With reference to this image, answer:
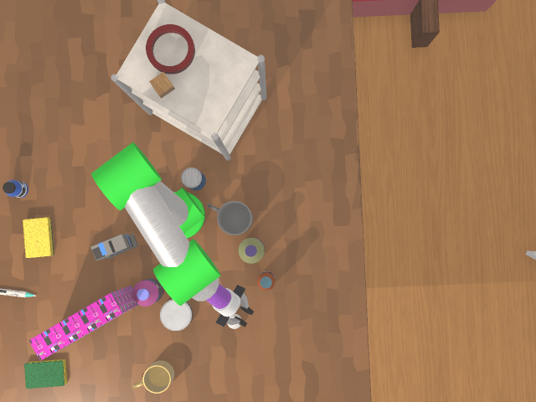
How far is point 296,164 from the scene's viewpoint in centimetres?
227.7

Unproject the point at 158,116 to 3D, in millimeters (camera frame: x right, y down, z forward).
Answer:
(-296, -228, 2276)

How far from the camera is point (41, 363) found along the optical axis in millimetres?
2229

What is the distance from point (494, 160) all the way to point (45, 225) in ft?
5.25

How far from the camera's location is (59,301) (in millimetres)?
2268

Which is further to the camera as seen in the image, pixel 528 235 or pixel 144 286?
pixel 528 235

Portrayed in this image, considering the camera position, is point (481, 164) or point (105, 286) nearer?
point (105, 286)

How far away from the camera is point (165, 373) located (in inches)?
88.77

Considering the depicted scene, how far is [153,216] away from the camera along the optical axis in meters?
1.71

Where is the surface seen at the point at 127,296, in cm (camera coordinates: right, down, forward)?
(-35.8, 24.5, 214.0)

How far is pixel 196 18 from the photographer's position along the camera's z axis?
2.29 metres

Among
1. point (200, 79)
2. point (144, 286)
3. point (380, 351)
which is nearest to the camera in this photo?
point (200, 79)

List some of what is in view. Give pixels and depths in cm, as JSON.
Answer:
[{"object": "box", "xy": [114, 246], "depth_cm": 209.4}]

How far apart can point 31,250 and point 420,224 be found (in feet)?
4.56

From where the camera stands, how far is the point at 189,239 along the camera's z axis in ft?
7.45

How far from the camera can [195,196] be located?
89.27 inches

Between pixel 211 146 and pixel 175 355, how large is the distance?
0.57 meters

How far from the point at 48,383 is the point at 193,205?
2.049ft
